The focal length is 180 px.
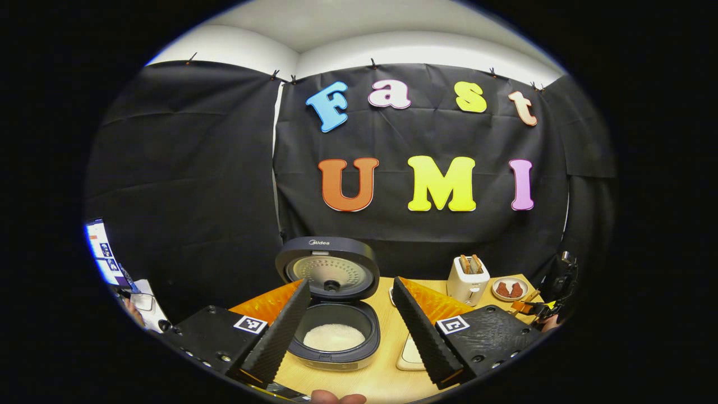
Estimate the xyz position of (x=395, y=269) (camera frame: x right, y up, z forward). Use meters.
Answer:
(0.188, -0.367, 0.823)

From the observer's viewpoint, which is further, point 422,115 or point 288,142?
point 288,142

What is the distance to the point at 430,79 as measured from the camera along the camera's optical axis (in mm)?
678

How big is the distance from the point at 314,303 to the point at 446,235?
666 mm

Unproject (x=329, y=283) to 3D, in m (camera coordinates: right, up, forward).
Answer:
(-0.066, -0.212, 0.382)

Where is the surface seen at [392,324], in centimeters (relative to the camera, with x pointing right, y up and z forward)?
(11.4, -43.8, 44.0)

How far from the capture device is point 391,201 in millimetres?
832

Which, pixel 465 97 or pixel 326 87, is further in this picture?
pixel 326 87

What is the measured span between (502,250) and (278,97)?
1637 millimetres

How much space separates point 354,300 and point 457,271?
378mm

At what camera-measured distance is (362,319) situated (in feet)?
1.132

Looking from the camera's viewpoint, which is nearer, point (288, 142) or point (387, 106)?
point (387, 106)

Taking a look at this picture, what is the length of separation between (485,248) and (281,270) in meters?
0.887

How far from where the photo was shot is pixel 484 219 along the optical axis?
0.710 meters

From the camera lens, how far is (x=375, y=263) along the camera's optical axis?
1.035ft

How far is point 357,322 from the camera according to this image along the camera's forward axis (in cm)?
35.6

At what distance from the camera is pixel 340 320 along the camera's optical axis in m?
0.380

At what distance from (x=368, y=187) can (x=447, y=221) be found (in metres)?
0.428

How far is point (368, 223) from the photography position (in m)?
0.858

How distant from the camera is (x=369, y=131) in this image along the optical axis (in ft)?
2.700

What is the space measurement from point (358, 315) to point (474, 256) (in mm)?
487
